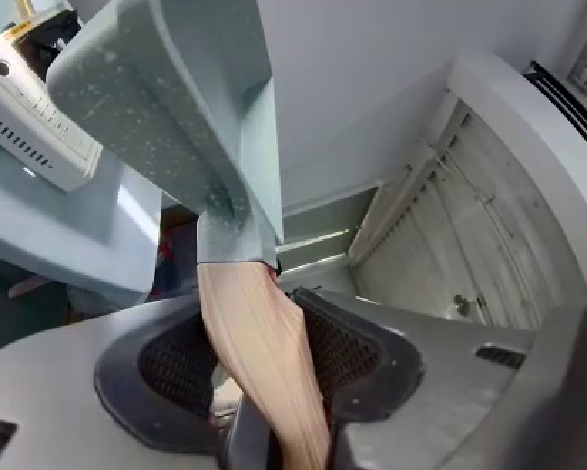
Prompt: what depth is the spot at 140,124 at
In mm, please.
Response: 50 millimetres

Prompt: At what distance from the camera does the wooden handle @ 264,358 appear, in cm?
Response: 7.8 centimetres

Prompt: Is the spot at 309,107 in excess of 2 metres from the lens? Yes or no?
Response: no

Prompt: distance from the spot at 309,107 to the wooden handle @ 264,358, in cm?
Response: 112.5 centimetres

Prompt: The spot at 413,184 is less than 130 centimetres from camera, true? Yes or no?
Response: no

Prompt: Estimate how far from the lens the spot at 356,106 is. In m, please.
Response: 1.050 metres

